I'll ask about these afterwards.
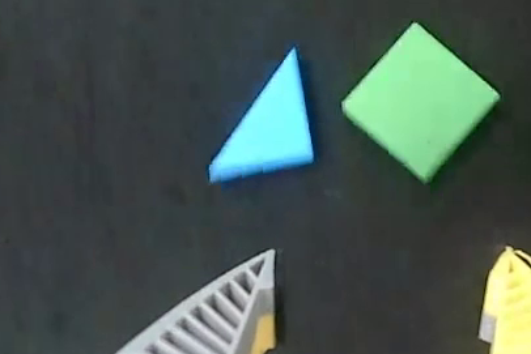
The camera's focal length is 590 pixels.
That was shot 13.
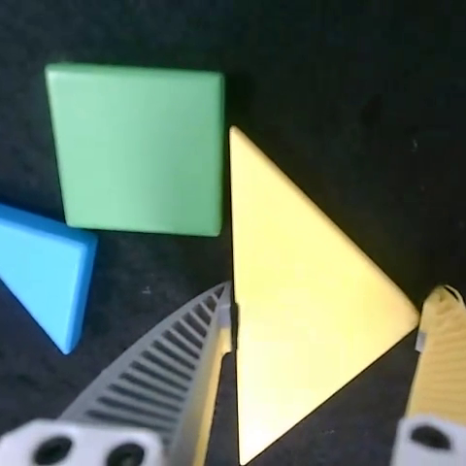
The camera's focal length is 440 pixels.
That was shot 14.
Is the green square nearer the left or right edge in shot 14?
left
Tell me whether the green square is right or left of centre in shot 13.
right
